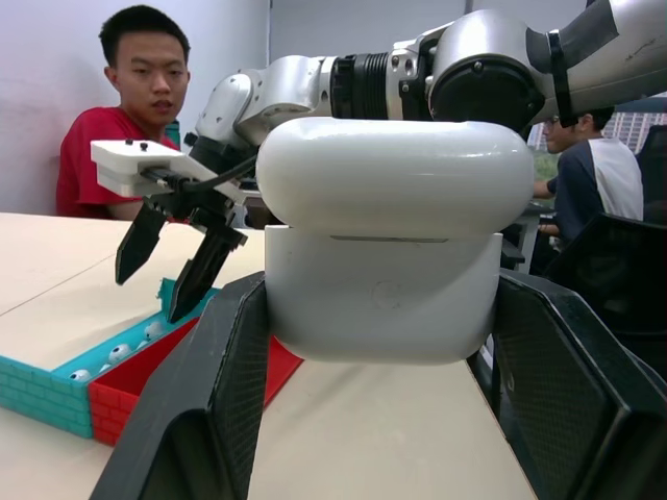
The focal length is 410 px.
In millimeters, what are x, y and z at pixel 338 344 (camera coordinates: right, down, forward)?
(1, 20, 90)

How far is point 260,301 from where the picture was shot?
0.289ft

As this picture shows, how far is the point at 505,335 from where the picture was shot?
0.285ft

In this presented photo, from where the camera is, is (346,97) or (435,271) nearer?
(435,271)

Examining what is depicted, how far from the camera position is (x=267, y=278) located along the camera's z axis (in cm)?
9.2

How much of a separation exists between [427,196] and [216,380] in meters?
0.05

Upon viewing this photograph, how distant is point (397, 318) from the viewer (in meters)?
0.09

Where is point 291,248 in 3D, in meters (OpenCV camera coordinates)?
(-0.009, -0.001, 0.087)

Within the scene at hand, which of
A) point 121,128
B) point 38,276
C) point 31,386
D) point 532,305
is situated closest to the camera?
point 532,305

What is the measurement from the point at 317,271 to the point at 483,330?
0.04 metres

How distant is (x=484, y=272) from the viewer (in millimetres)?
85

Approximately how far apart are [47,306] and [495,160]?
1.509ft

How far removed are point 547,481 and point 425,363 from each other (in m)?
0.03

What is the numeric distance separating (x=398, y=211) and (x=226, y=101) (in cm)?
30.2

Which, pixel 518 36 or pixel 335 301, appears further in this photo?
pixel 518 36

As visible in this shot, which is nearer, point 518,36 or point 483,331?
point 483,331

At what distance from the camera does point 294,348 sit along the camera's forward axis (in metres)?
0.09

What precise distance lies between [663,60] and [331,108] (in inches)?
8.41

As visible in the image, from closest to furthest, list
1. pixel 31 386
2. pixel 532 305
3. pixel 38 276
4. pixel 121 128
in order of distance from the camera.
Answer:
1. pixel 532 305
2. pixel 31 386
3. pixel 38 276
4. pixel 121 128

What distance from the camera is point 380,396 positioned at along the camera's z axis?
29.7 centimetres

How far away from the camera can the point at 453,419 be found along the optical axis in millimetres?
280

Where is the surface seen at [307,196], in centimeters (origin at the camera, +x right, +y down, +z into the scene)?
(-0.5, -1.0, 7.6)

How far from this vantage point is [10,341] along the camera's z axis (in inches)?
13.28
